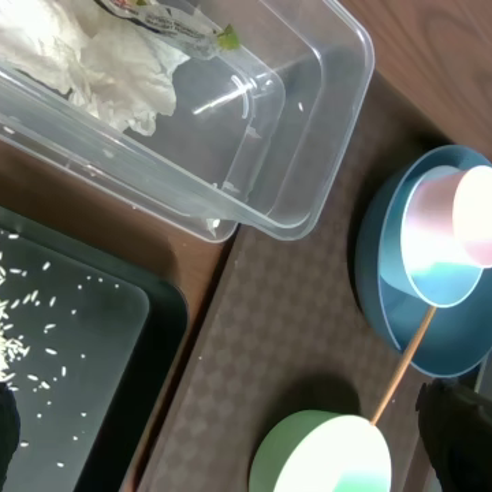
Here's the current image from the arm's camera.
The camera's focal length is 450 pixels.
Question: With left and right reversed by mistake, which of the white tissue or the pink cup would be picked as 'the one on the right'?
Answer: the white tissue

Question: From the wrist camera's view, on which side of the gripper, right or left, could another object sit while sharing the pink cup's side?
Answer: right

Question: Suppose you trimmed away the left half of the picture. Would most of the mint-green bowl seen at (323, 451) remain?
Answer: yes

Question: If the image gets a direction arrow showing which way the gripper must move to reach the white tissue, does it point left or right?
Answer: left

